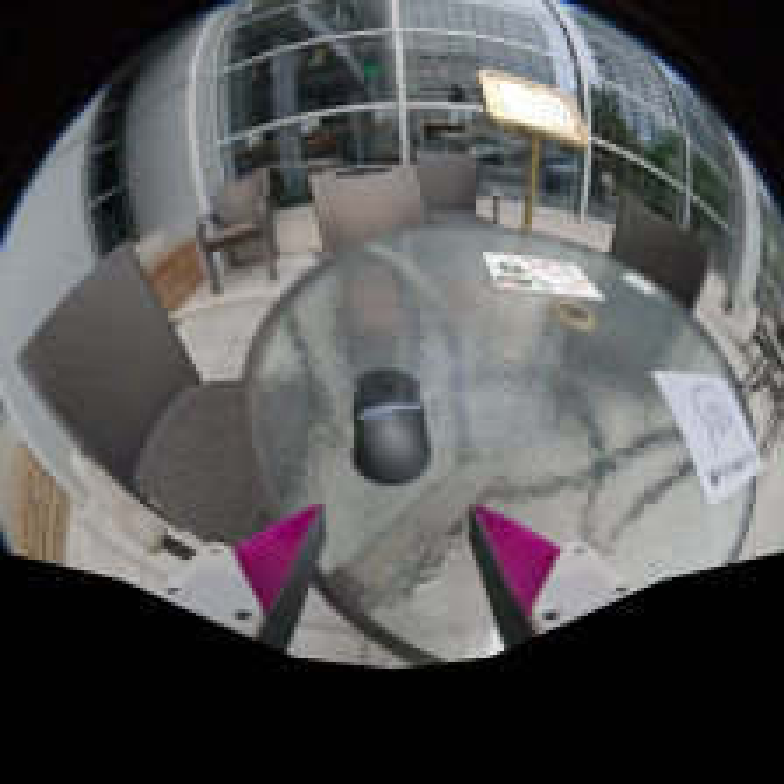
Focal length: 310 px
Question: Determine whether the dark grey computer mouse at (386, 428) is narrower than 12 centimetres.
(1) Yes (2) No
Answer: 1

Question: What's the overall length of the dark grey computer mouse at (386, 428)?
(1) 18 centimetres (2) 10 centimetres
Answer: 2

